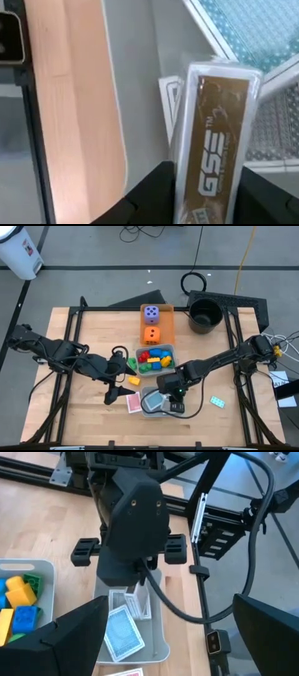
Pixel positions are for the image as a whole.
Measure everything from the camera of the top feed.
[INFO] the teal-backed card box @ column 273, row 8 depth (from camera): 142 millimetres
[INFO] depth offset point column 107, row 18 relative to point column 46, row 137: -112 millimetres
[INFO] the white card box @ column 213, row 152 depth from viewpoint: 80 millimetres
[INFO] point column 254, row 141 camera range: 167 millimetres
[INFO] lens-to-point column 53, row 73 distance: 260 millimetres
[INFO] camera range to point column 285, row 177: 172 millimetres
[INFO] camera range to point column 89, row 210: 262 millimetres
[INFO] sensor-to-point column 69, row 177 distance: 268 millimetres
